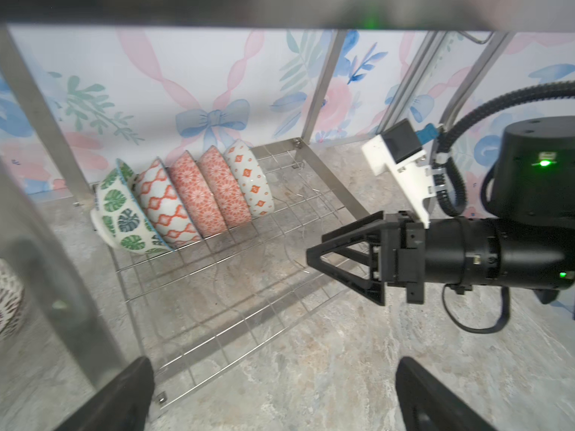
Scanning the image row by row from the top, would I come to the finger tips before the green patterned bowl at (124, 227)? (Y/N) N
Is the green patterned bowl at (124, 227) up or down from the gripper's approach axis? down
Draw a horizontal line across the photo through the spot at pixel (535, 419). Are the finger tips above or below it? above
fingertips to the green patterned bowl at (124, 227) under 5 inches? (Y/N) N
